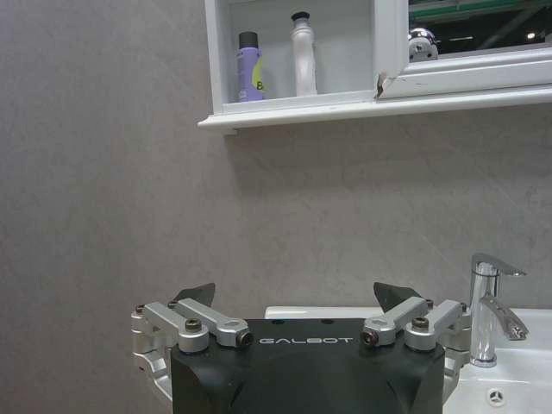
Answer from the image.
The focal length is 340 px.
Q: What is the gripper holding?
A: Nothing
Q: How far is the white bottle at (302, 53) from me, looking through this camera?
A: I'd say 58.8 cm.
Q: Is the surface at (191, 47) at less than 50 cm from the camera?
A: no
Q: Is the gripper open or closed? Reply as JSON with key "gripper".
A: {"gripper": "open"}
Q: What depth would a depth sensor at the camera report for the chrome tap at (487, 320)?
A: The depth is 55.9 cm.
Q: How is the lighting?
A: Soft, even and slightly dim
